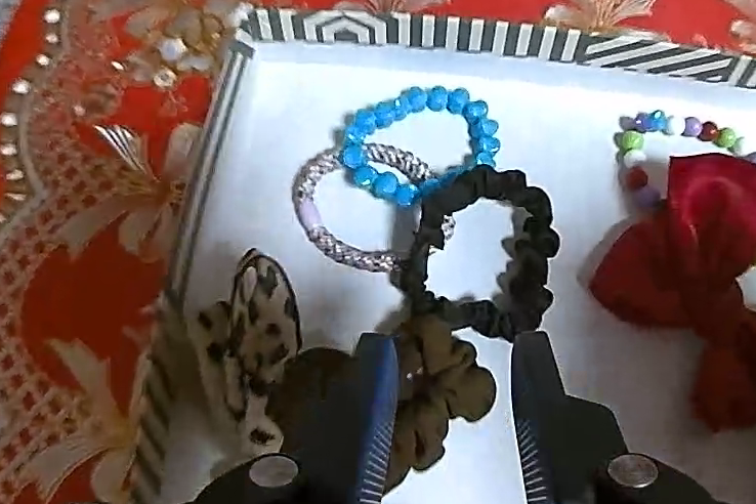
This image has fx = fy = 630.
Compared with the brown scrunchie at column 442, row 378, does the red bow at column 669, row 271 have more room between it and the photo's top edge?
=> no
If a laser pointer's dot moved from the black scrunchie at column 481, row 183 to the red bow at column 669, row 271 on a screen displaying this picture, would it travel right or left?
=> right
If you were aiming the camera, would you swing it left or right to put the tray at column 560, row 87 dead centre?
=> right
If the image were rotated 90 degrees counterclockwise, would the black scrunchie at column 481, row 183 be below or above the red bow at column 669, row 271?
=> below
